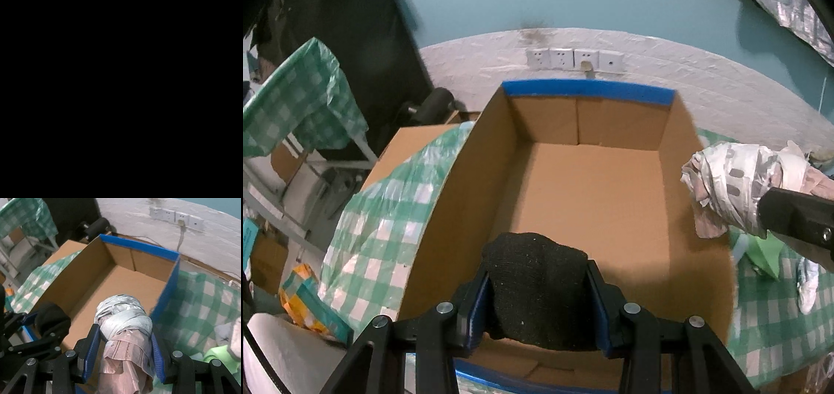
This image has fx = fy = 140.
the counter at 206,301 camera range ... 10.9 in
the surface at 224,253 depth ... 23.0 in
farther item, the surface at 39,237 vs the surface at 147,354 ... The surface at 39,237
